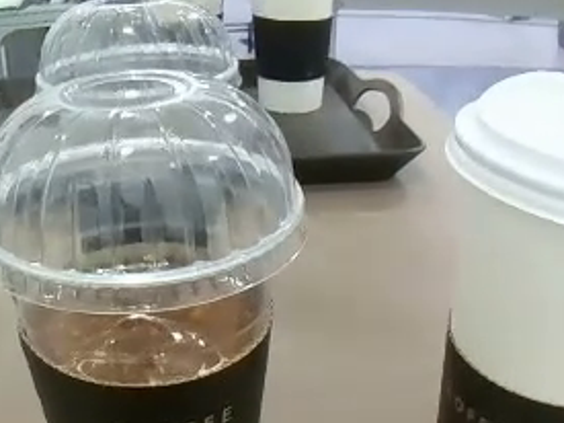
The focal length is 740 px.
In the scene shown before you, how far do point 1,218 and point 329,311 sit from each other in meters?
0.27

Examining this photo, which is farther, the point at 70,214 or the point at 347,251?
the point at 347,251

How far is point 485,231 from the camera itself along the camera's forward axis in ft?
0.68

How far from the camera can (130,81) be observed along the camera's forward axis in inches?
7.71

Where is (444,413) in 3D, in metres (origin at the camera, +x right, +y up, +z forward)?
(0.060, -0.071, 0.258)

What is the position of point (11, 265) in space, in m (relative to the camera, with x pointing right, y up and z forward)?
(-0.064, -0.012, 0.168)

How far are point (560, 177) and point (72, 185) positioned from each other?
12.2 centimetres

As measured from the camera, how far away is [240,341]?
0.19 metres

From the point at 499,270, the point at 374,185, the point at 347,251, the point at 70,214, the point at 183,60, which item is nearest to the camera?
the point at 70,214

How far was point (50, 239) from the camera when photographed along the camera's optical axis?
167 mm

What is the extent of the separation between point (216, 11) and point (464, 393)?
0.53 m

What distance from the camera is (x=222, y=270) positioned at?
168 mm

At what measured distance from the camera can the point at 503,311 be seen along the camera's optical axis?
8.34 inches

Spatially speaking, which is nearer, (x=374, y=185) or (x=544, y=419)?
(x=544, y=419)

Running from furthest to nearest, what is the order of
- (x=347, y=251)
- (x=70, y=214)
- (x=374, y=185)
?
1. (x=374, y=185)
2. (x=347, y=251)
3. (x=70, y=214)

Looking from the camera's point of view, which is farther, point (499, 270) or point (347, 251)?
point (347, 251)

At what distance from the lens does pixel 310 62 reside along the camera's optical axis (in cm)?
68.4

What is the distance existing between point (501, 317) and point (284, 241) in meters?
0.08

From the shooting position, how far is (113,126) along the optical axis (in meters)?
0.17

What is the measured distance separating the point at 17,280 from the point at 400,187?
434 millimetres

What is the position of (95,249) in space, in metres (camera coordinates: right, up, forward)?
(-0.042, -0.008, 0.166)

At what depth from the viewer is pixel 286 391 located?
35.3 cm

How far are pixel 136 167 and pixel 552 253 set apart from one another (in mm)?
110
